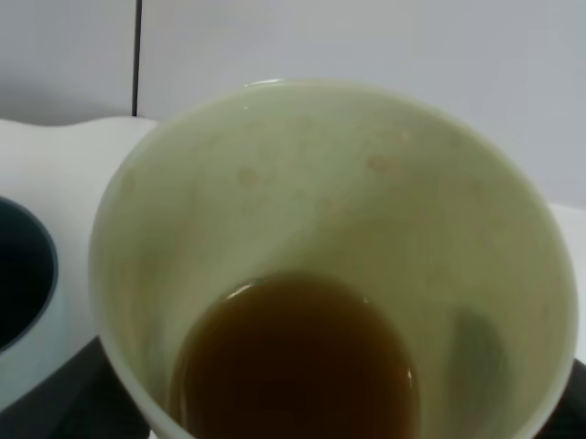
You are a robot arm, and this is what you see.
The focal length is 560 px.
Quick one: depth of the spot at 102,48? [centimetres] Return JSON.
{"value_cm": 36.8}

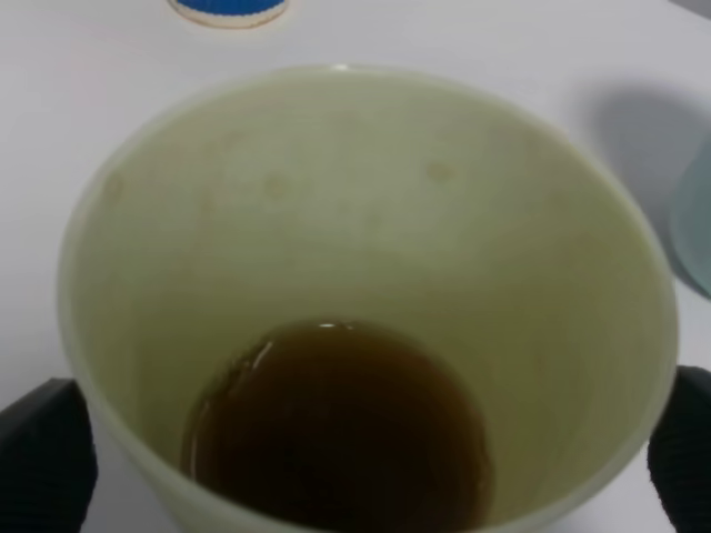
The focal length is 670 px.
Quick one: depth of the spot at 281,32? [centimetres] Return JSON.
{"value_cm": 31.3}

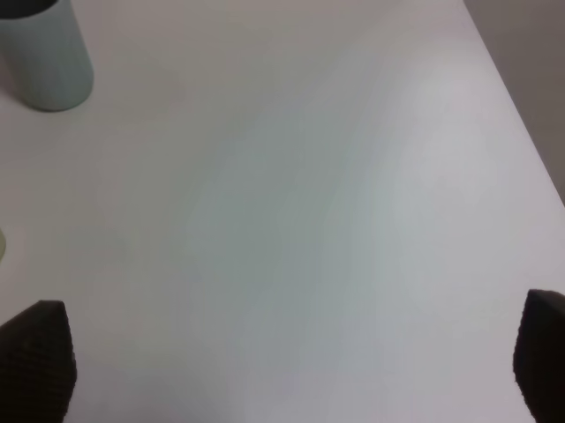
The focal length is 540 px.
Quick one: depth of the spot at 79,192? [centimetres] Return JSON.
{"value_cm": 36.3}

